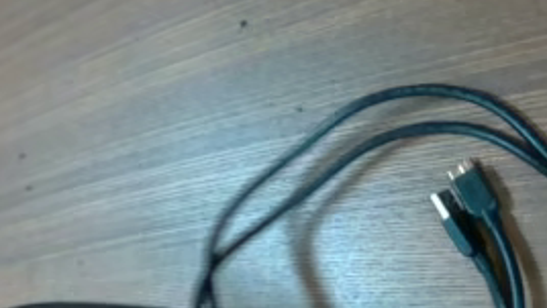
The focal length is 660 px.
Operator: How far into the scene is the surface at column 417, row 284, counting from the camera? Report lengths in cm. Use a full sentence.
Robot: From where the picture was taken, the surface at column 417, row 284 is about 30.5 cm away.
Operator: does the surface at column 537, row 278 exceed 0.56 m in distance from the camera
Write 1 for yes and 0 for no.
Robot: 0
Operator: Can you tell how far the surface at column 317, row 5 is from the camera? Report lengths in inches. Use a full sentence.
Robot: Seen from the camera, the surface at column 317, row 5 lies at a depth of 14.7 in.
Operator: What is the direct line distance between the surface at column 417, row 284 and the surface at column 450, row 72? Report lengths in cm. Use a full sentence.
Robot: The distance from the surface at column 417, row 284 to the surface at column 450, row 72 is 10.2 cm.
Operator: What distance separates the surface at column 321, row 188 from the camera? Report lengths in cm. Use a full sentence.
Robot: Relative to the camera, the surface at column 321, row 188 sits at a depth of 34.8 cm.
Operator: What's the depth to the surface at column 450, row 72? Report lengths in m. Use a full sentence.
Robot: The surface at column 450, row 72 appears at a camera distance of 0.314 m.
